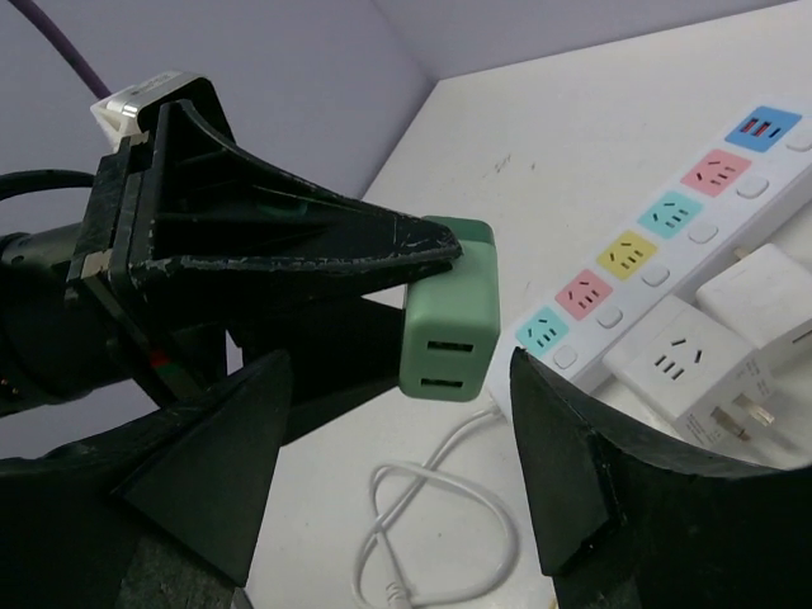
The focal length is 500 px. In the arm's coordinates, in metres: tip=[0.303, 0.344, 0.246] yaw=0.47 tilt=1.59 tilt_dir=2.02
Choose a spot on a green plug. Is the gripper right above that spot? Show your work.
Green plug: at (452, 307)
Spot straight below the gripper: (398, 364)
Gap right in the image: about 0.026 m
Gap up in the image: about 0.004 m
Image right, in the arm's axes = (cos(yaw), sin(yaw)) = (cos(0.47), sin(0.47)) = (0.892, 0.453)
Image up, in the arm's axes = (-sin(yaw), cos(yaw)) = (-0.453, 0.892)
Move = gap right * image right + gap up * image up = 0.026 * (0.892, 0.453) + 0.004 * (-0.453, 0.892) = (0.021, 0.015) m
Goal = tip + move = (0.303, 0.344) + (0.021, 0.015) = (0.324, 0.359) m
Length of the move = sqrt(0.021^2 + 0.015^2) = 0.026 m
Lined up (within 0.02 m)? 0.026 >= 0.02, so no
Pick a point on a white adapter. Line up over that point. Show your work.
White adapter: at (698, 373)
Spot straight below the gripper: (398, 364)
Gap right in the image: about 0.056 m
Gap up in the image: about 0.062 m
Image right, in the arm's axes = (cos(yaw), sin(yaw)) = (cos(0.47), sin(0.47)) = (0.892, 0.453)
Image up, in the arm's axes = (-sin(yaw), cos(yaw)) = (-0.453, 0.892)
Move = gap right * image right + gap up * image up = 0.056 * (0.892, 0.453) + 0.062 * (-0.453, 0.892) = (0.022, 0.081) m
Goal = tip + move = (0.303, 0.344) + (0.022, 0.081) = (0.325, 0.425) m
Length of the move = sqrt(0.022^2 + 0.081^2) = 0.084 m
Lined up before moving (within 0.02 m)? 0.084 >= 0.02, so no
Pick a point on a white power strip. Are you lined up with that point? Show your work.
White power strip: at (745, 184)
Spot straight below the gripper: (398, 364)
Gap right in the image: about 0.127 m
Gap up in the image: about 0.197 m
Image right, in the arm's axes = (cos(yaw), sin(yaw)) = (cos(0.47), sin(0.47)) = (0.892, 0.453)
Image up, in the arm's axes = (-sin(yaw), cos(yaw)) = (-0.453, 0.892)
Move = gap right * image right + gap up * image up = 0.127 * (0.892, 0.453) + 0.197 * (-0.453, 0.892) = (0.024, 0.233) m
Goal = tip + move = (0.303, 0.344) + (0.024, 0.233) = (0.327, 0.577) m
Length of the move = sqrt(0.024^2 + 0.233^2) = 0.234 m
Lined up (within 0.02 m)? 0.234 >= 0.02, so no
